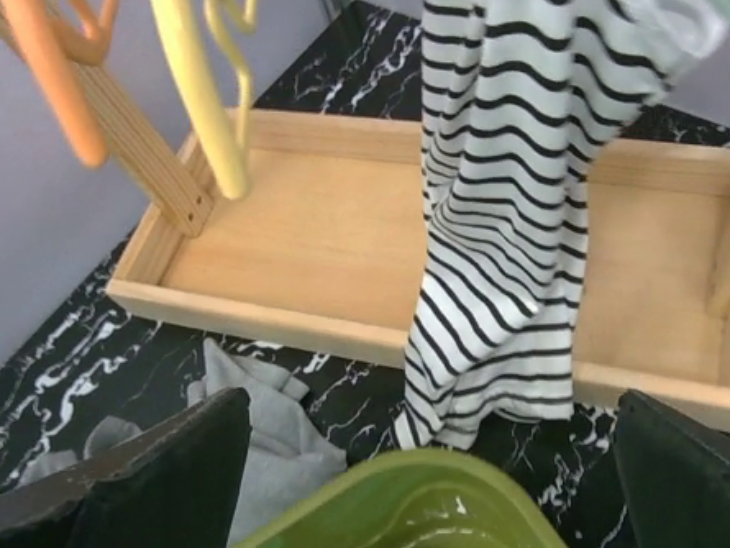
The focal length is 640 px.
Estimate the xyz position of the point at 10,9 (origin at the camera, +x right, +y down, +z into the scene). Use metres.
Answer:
(-0.107, -0.080, 0.212)

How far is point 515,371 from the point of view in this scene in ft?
1.545

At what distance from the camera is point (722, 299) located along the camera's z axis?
0.485 metres

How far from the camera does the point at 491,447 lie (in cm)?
50.9

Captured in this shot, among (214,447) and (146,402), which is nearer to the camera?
(214,447)

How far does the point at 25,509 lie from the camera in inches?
3.34

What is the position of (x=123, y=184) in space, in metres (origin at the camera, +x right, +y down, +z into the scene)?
(-0.258, -0.095, 0.730)

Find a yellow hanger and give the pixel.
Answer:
(184, 36)

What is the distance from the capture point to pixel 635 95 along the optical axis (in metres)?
0.261

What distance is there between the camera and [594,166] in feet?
1.929

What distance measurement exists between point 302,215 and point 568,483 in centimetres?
37.3

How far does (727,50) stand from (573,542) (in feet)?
1.454

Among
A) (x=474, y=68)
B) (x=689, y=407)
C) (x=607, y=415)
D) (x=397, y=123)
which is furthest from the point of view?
(x=397, y=123)

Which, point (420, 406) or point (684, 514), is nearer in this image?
point (684, 514)

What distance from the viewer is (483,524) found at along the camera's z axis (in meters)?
0.437

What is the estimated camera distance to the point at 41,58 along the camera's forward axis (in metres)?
0.216

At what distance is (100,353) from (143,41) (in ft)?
1.038

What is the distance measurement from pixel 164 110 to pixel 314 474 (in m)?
0.450
